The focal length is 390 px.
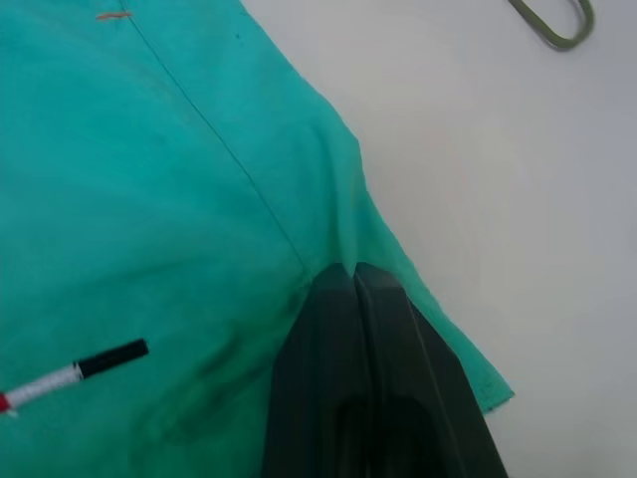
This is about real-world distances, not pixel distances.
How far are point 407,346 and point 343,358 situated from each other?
0.43 inches

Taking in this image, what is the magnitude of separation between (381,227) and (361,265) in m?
0.016

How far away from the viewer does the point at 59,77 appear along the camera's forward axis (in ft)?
0.340

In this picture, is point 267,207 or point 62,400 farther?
point 267,207

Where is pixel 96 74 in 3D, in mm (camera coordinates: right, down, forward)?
(-60, -45, 105)

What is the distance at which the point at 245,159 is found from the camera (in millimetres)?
103

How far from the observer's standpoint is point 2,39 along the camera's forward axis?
0.104 metres

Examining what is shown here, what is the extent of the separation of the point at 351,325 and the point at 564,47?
0.508 feet

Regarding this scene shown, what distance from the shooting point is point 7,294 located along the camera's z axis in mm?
82

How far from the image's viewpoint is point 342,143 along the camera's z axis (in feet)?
0.344

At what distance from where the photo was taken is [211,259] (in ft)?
0.299

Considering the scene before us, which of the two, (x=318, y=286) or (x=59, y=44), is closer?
(x=318, y=286)

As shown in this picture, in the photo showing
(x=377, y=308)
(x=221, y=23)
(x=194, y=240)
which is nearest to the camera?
(x=377, y=308)

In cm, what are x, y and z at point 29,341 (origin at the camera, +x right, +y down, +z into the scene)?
(-6.0, 2.1, 8.0)

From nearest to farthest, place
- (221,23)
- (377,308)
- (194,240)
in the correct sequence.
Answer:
(377,308) → (194,240) → (221,23)

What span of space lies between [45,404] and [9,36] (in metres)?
0.097

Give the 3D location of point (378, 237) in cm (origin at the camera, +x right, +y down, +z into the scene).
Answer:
(1.5, -0.1, 10.0)

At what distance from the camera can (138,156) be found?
0.099m

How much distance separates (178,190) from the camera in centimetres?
9.7

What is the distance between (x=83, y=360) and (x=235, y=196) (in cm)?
4.9

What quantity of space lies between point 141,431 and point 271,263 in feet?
0.143

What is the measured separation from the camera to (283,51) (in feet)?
0.443

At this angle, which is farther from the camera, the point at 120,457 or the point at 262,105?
the point at 262,105
